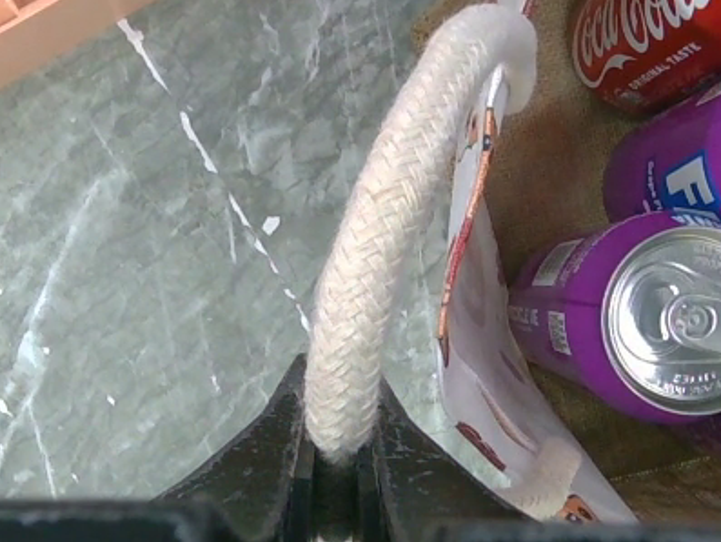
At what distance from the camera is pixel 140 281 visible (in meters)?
0.31

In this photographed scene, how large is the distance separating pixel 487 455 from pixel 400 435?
6.7cm

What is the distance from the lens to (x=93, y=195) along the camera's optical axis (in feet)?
1.03

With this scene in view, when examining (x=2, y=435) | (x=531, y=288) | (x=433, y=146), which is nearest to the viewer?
(x=433, y=146)

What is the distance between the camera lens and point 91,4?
0.952ft

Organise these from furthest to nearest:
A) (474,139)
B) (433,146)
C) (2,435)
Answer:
(2,435) → (474,139) → (433,146)

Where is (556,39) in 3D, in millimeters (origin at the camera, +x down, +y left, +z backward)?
(-102, -87, -317)

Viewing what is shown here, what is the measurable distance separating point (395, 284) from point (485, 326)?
6.52 inches

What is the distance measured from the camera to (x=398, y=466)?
0.332 feet

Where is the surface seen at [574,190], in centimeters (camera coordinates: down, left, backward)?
(-3.6, -9.5, -31.8)

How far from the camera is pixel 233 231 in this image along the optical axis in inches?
12.40

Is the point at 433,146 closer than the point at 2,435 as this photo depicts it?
Yes

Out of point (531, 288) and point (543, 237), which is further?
point (543, 237)

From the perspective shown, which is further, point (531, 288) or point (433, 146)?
point (531, 288)

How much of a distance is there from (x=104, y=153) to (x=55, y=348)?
89mm

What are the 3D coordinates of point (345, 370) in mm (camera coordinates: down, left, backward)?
(13, 2, -92)

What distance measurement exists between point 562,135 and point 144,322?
203mm

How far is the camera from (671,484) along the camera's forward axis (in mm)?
291

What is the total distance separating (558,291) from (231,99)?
16.8 cm

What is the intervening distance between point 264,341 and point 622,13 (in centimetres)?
19.3

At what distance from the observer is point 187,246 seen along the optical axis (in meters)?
0.31

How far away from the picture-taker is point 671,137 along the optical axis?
252 millimetres

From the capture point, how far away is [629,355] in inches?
8.08
